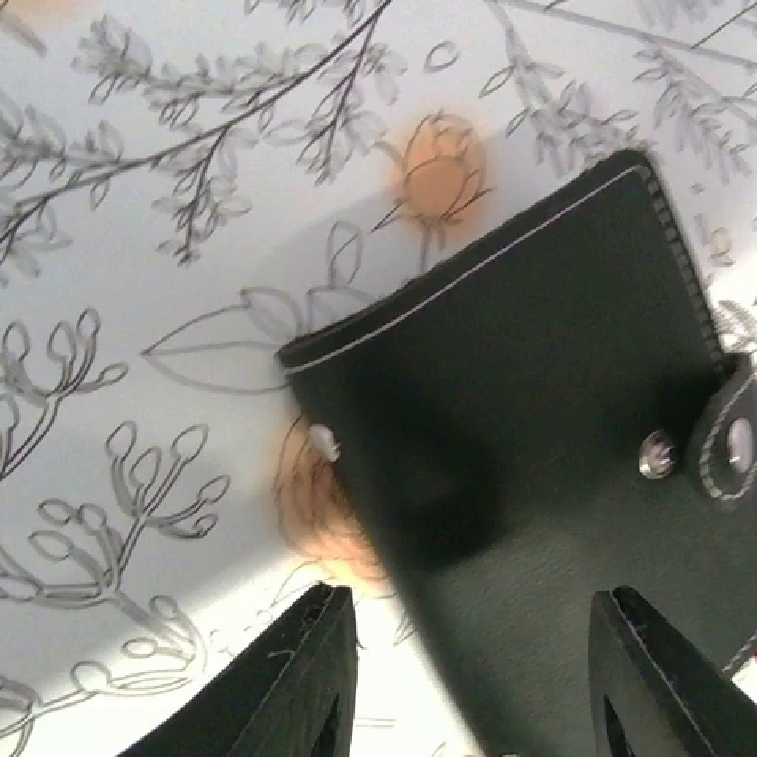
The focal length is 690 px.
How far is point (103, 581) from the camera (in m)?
0.102
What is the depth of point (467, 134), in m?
0.126
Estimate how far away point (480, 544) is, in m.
0.116
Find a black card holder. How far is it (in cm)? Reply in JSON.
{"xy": [491, 390], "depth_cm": 11.3}
